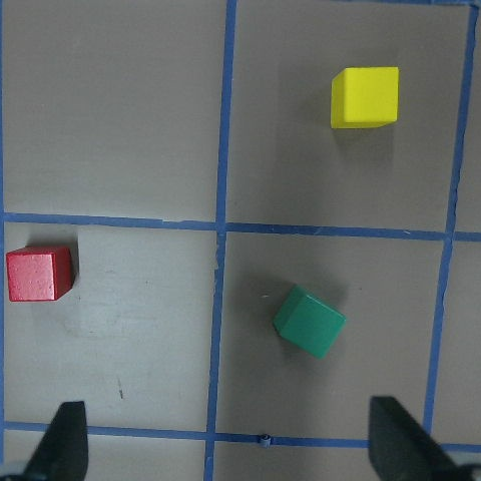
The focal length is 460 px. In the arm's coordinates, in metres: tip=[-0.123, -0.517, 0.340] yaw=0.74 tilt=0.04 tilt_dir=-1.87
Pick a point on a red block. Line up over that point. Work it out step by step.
Red block: at (39, 271)
Going straight down, the gripper lands at: (209, 256)
Offset right in the image ≈ -0.165 m
Offset up in the image ≈ -0.006 m
Image right, in the arm's axes = (cos(yaw), sin(yaw)) = (cos(0.74), sin(0.74)) = (0.738, 0.674)
Image up, in the arm's axes = (-sin(yaw), cos(yaw)) = (-0.674, 0.738)
Move = offset right × image right + offset up × image up = -0.165 × (0.738, 0.674) + (-0.006) × (-0.674, 0.738) = (-0.118, -0.116) m
New position = tip + move = (-0.123, -0.517) + (-0.118, -0.116) = (-0.241, -0.633) m
Distance to move = √((-0.118)² + (-0.116)²) = 0.165 m
Lined up to begin with (within 0.02 m)? 0.165 ≥ 0.02, so no
